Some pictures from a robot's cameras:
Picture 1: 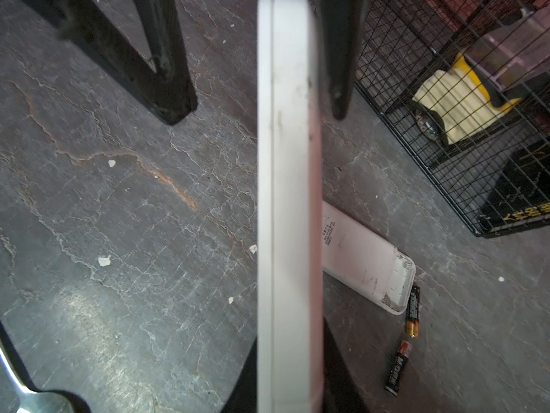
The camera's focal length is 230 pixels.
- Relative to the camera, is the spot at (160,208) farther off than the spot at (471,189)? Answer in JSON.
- {"value": false}
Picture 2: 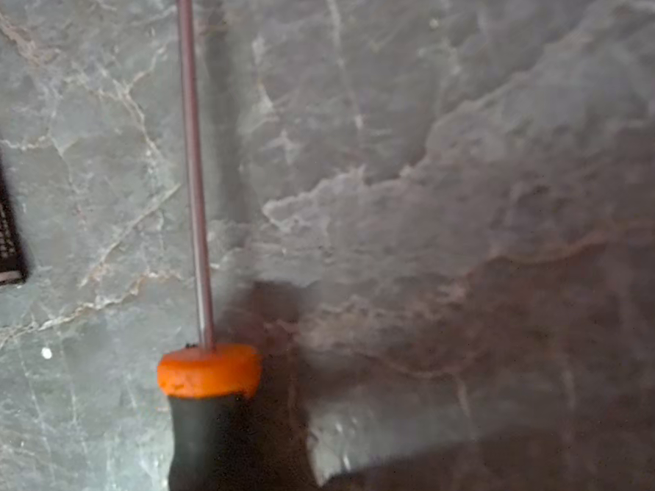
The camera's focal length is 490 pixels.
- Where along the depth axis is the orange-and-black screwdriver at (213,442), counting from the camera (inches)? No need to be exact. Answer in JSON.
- {"value_in": 3}
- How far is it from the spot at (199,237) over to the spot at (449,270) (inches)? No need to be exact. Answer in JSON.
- {"value_in": 2}
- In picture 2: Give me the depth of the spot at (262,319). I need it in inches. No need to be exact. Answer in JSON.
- {"value_in": 4}
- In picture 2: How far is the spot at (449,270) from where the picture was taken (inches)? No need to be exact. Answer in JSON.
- {"value_in": 3}
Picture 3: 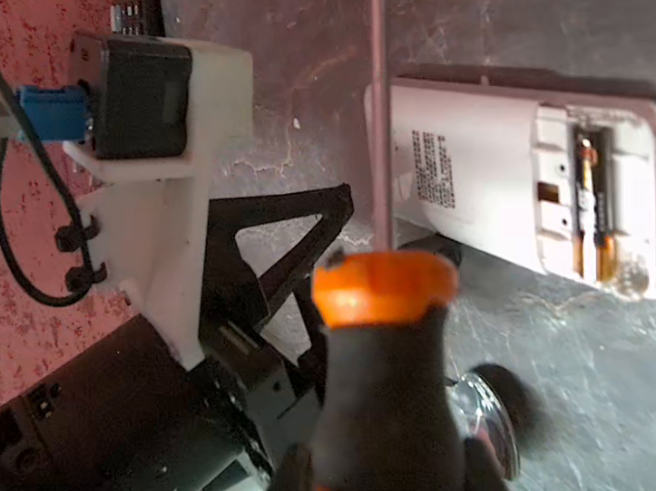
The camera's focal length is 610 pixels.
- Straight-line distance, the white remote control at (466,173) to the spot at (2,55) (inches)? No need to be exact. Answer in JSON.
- {"value_in": 22}
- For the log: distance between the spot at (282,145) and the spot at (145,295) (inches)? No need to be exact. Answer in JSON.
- {"value_in": 7}
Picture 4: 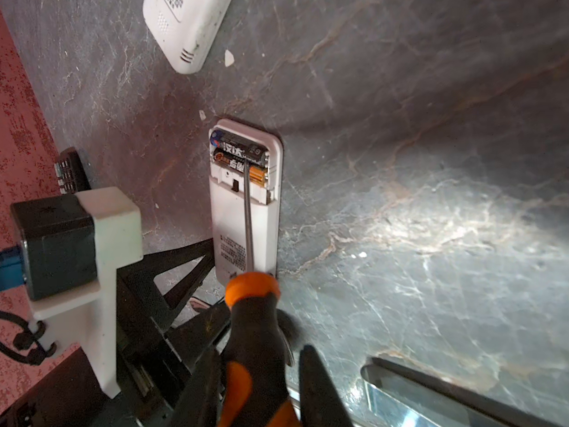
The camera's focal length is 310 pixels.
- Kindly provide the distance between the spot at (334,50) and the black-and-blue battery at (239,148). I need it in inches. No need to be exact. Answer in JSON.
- {"value_in": 3}
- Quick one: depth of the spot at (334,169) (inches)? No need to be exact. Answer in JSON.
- {"value_in": 6}
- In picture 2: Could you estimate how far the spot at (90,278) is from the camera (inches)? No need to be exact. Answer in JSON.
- {"value_in": 4}
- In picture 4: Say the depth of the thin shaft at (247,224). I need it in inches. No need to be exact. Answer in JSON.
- {"value_in": 8}
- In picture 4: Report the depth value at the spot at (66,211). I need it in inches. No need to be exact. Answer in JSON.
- {"value_in": 5}
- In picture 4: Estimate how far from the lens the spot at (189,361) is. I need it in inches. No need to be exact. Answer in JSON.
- {"value_in": 6}
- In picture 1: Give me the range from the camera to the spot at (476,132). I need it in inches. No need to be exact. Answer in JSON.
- {"value_in": 9}
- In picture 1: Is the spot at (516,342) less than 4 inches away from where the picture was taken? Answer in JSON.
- {"value": false}
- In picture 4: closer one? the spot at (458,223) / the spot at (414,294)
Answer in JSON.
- {"value": "spot at (458,223)"}
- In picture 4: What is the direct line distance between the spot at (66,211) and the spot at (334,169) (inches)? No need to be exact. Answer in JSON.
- {"value_in": 5}
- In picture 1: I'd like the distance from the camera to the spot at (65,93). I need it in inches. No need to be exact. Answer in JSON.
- {"value_in": 9}
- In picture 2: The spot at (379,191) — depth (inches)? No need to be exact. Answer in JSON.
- {"value_in": 4}
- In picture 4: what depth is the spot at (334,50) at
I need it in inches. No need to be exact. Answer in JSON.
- {"value_in": 5}
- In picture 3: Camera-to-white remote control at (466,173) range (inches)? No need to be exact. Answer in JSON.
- {"value_in": 8}
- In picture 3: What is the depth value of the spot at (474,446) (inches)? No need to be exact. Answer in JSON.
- {"value_in": 4}
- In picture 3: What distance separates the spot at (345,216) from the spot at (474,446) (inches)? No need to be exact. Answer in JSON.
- {"value_in": 8}
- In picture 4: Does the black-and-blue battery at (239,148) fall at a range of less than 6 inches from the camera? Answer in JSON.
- {"value": false}
